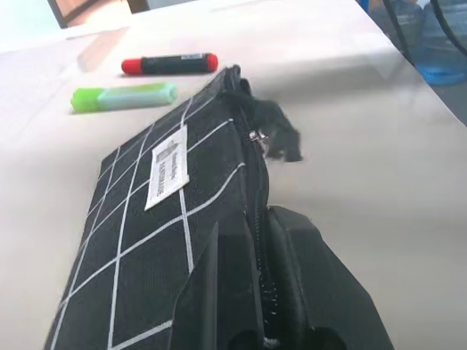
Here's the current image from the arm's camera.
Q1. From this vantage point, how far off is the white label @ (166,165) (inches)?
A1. The depth is 7.1 inches.

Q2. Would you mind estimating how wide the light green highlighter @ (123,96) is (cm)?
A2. Around 2.4 centimetres across.

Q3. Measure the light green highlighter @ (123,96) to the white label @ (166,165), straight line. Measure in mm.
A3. ~243 millimetres

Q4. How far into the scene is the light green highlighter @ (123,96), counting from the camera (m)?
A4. Somewhere near 0.387 metres.

